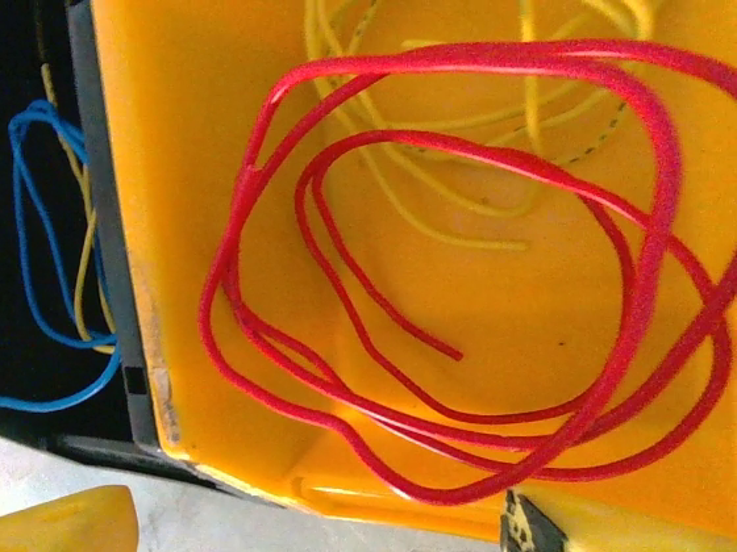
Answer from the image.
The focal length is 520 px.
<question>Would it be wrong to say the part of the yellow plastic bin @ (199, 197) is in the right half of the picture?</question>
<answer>yes</answer>
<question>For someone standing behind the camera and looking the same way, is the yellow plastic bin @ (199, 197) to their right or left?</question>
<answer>left</answer>
